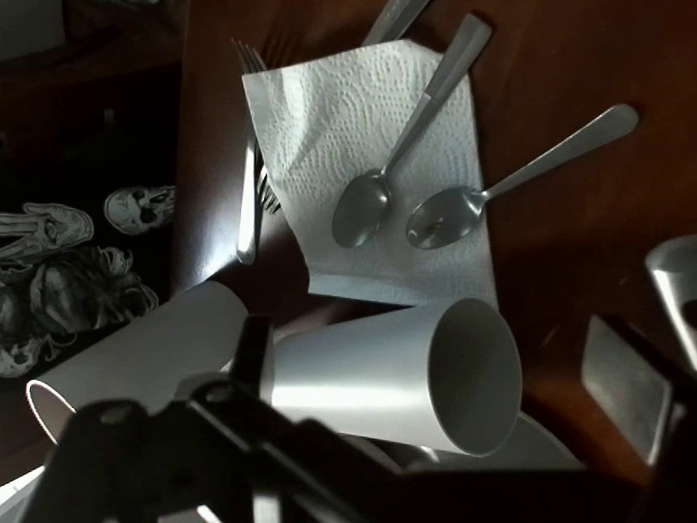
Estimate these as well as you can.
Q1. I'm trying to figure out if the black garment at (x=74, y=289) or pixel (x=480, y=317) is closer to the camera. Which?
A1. Pixel (x=480, y=317).

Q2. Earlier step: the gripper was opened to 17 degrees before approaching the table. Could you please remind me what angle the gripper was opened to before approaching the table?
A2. The gripper was opened to 17 degrees.

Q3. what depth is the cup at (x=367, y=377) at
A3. 33.7 centimetres.

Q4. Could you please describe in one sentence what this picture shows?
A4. A robot gripper's view of a dark brown wooden table with spoons on a white paper towel, forks beside it, and pale cups nearby, with a black garment with skull prints at the left.

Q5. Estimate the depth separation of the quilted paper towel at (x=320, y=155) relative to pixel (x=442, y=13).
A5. 7.3 centimetres.

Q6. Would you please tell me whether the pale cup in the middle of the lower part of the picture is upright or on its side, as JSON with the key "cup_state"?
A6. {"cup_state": "on its side"}

